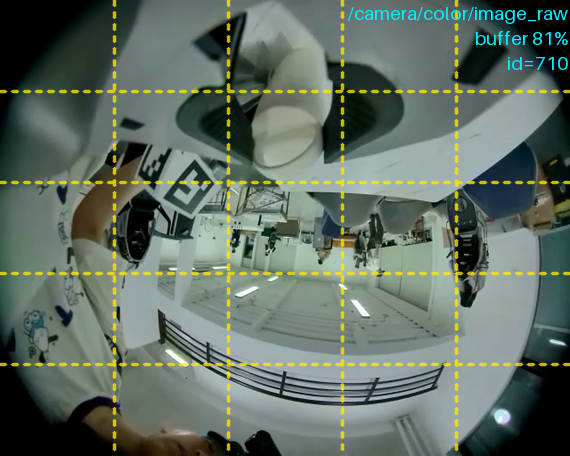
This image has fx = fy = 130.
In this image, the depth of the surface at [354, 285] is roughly 4.68 m.
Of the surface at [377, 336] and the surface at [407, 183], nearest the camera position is the surface at [407, 183].
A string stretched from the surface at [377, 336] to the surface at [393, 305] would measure 2.19 m.
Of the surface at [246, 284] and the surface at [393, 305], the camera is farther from the surface at [246, 284].
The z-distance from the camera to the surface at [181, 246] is 2.18 m.
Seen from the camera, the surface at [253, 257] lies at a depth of 5.10 m.
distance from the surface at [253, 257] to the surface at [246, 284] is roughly 1.05 m
